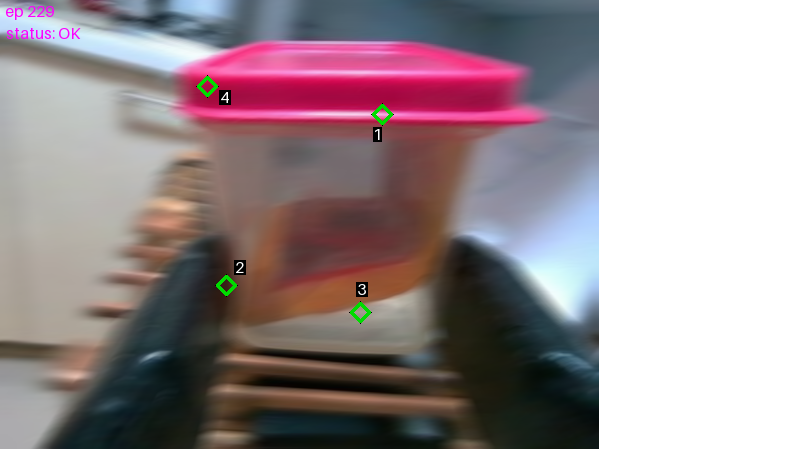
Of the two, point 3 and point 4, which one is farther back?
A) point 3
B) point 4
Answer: A
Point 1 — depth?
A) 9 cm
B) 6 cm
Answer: B
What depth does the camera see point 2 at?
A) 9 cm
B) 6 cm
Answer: A
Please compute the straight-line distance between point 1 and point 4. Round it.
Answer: 3 cm
